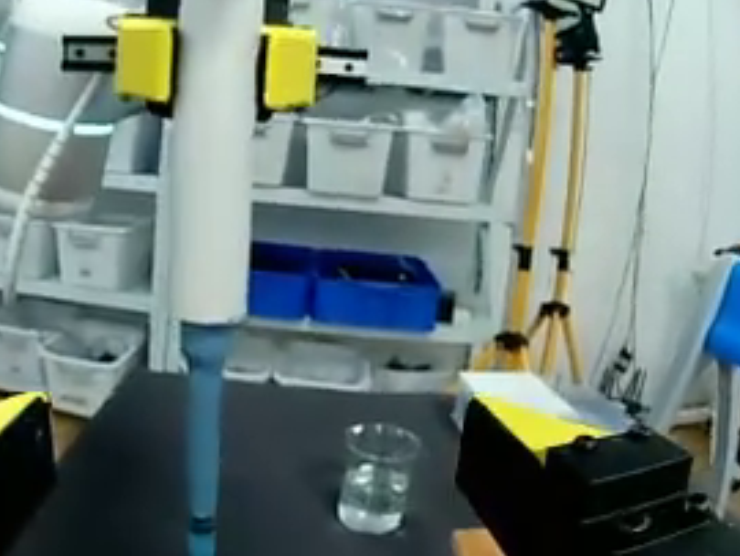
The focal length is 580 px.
Operator: For the spot at pixel (89, 149) and the spot at pixel (555, 258), which is farther from the camera? Answer in a sentence.
Robot: Comparing the spot at pixel (89, 149) with the spot at pixel (555, 258), the object at greater depth is the spot at pixel (555, 258).
Operator: For the spot at pixel (615, 272) and the spot at pixel (423, 403), which is farther from the camera? Answer in a sentence.
Robot: Comparing the spot at pixel (615, 272) with the spot at pixel (423, 403), the object at greater depth is the spot at pixel (615, 272).
Operator: How far into the scene is the spot at pixel (478, 242), counting from the camera? Use cm. Answer in a sentence.
Robot: The z-distance from the camera to the spot at pixel (478, 242) is 245 centimeters.
Operator: How far away from the viewer does the spot at pixel (349, 261) sit? Use cm. Answer in a sentence.
Robot: Looking through the camera, the spot at pixel (349, 261) is about 235 centimeters away.
Operator: The spot at pixel (267, 225) — depth? Use cm. Answer in a sentence.
Robot: The spot at pixel (267, 225) lies at roughly 241 centimeters from the camera.
